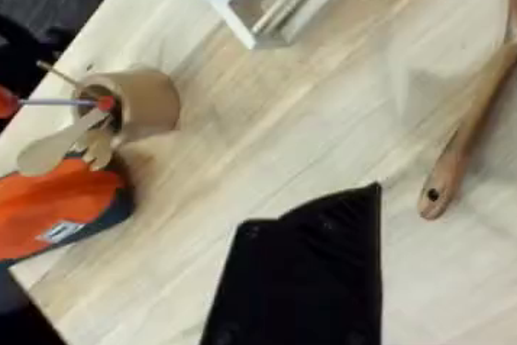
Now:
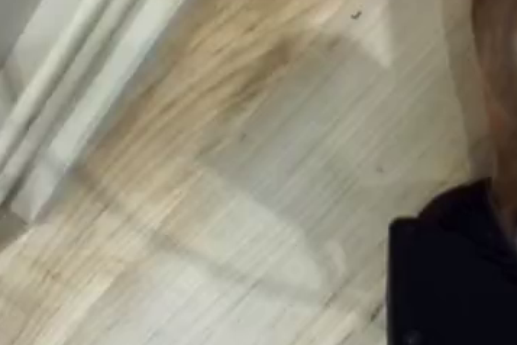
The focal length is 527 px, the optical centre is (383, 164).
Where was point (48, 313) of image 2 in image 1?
[277, 99]
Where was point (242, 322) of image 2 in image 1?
[371, 126]
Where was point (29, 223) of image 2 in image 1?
[286, 43]
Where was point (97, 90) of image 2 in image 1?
out of view
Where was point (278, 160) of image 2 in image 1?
[412, 32]
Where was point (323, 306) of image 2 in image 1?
[416, 125]
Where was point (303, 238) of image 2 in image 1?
[414, 80]
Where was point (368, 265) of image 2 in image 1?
[446, 104]
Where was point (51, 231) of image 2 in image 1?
[293, 52]
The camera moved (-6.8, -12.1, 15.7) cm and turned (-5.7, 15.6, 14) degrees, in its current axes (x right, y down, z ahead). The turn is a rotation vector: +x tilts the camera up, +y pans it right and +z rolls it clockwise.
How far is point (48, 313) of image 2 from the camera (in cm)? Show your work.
Same point in image 1: (277, 99)
Lens distortion: small
Corrected for the turn = (277, 99) rotated by (5.7, -15.6, -14) degrees = (91, 86)
Disparity in y = 86 − 313 = -227 px
Pixels from centre = 86 − 164 = -78 px
Depth = (focal length × move down − pixels from centre × move ahead) ÷ disparity = (527 × (-12.1) − (-78) × 15.7) ÷ (-227) = (-6376.7 − (-1224.6)) ÷ (-227) = -5152.1 ÷ (-227) = 22.7 cm
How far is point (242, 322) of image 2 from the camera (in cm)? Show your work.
Same point in image 1: (371, 126)
Lens distortion: small
Corrected for the turn = (371, 126) rotated by (5.7, -15.6, -14) degrees = (207, 92)
Disparity in y = 92 − 322 = -230 px
Pixels from centre = 92 − 164 = -72 px
Depth = (focal length × move down − pixels from centre × move ahead) ÷ disparity = (527 × (-12.1) − (-72) × 15.7) ÷ (-230) = (-6376.7 − (-1130.4)) ÷ (-230) = -5246.3 ÷ (-230) = 22.8 cm
